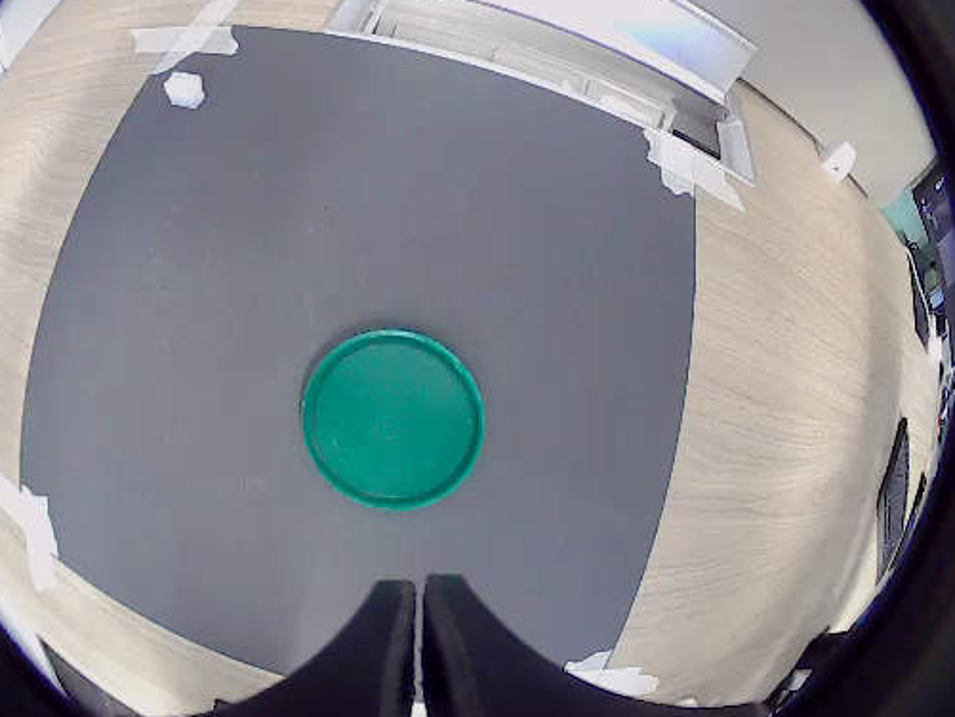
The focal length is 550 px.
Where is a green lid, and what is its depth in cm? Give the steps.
Position in the image: (395, 416)
Opposite edges: (304, 419), (483, 419)
Apparent size = 483 − 304 = 179 px
Real size ≈ 8.6 cm
Distance = focal length × real size ÷ apparent size = 550 × 8.6 ÷ 179 = 26.4 cm
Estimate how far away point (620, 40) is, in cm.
36.2
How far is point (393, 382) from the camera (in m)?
0.260
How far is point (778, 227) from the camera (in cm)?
33.8
